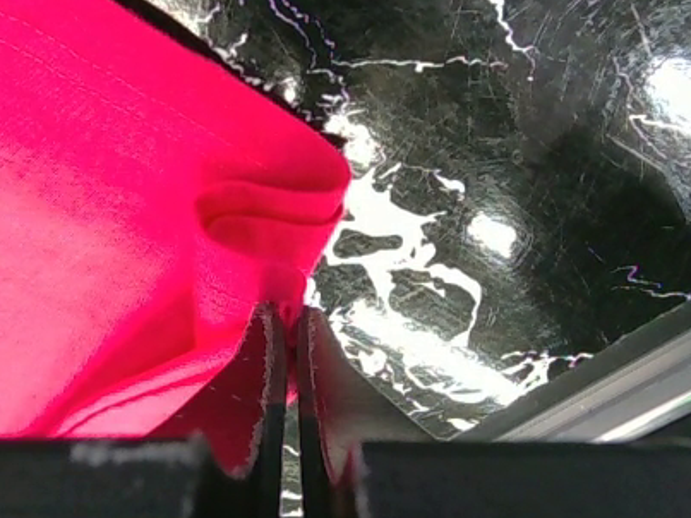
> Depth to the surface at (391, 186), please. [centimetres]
~16.2 cm
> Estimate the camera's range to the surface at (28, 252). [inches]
~6.5 in
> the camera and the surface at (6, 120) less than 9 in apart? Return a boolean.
true
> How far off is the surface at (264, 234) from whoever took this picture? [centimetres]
~16.0 cm
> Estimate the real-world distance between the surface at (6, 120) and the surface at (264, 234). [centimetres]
~6.2 cm
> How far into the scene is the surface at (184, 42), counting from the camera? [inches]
~5.2 in
